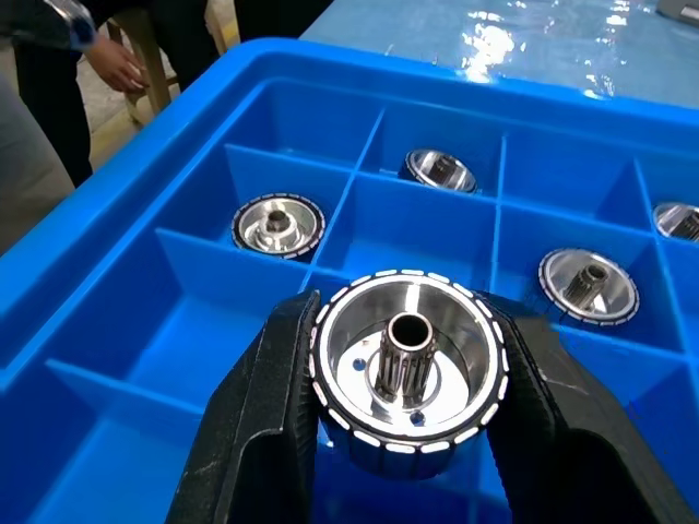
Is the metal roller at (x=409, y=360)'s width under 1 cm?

nope

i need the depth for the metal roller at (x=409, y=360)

approximately 7.3 cm

